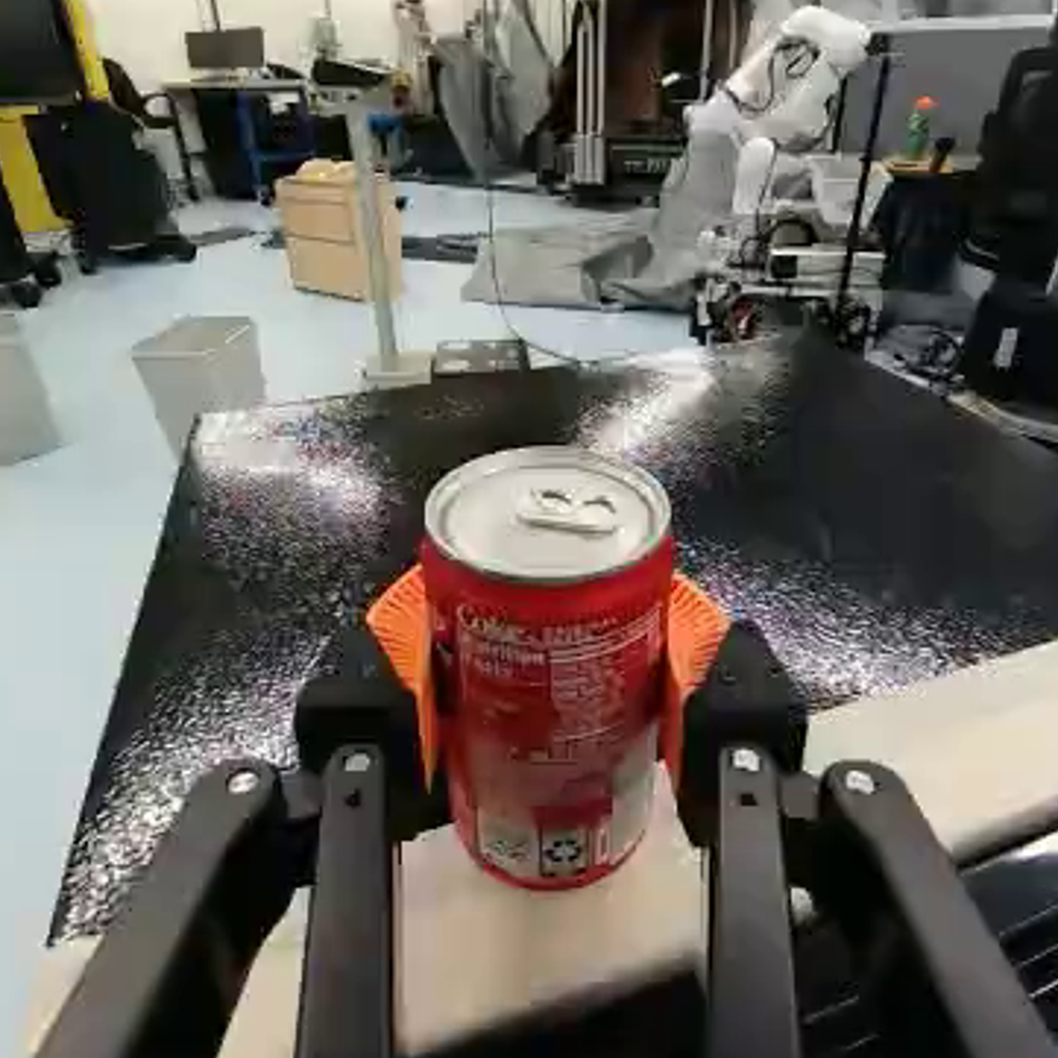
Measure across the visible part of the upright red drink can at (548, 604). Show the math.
Actual size ≈ 11.5 cm
Edge pixels: (548, 449), (548, 889)
Apparent size = 889 − 449 = 440 px
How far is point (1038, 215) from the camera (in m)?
2.134
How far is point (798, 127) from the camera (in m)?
2.233
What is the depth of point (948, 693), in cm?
24.0
